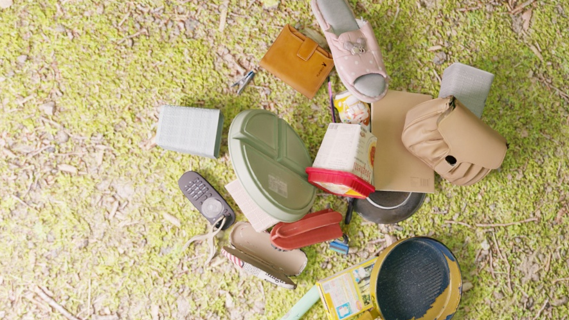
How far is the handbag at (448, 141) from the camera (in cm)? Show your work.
Edge pixels: (412, 107), (490, 171)
Actual size ≈ 19.9 cm
Size in the image = sqrt((490 - 412)^2 + (171 - 107)^2) = 101 px
Focal length ≈ 590 px
Distance = focal length * actual size / size in the image = 590 * 19.9 / 101 = 116.2 cm
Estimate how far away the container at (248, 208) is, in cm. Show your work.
Edge pixels: (226, 184), (269, 227)
Actual size ≈ 11.7 cm
Size in the image = sqrt((269 - 226)^2 + (227 - 184)^2) = 61 px
Distance = focal length * actual size / size in the image = 590 * 11.7 / 61 = 113.2 cm
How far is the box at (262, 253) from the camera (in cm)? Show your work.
Edge pixels: (229, 235), (301, 272)
Actual size ≈ 15.6 cm
Size in the image = sqrt((301 - 229)^2 + (272 - 235)^2) = 81 px
Distance = focal length * actual size / size in the image = 590 * 15.6 / 81 = 113.6 cm
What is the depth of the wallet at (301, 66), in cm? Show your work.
Edge pixels: (272, 43), (326, 79)
Actual size ≈ 13.2 cm
Size in the image = sqrt((326 - 272)^2 + (79 - 43)^2) = 65 px
Distance = focal length * actual size / size in the image = 590 * 13.2 / 65 = 119.8 cm
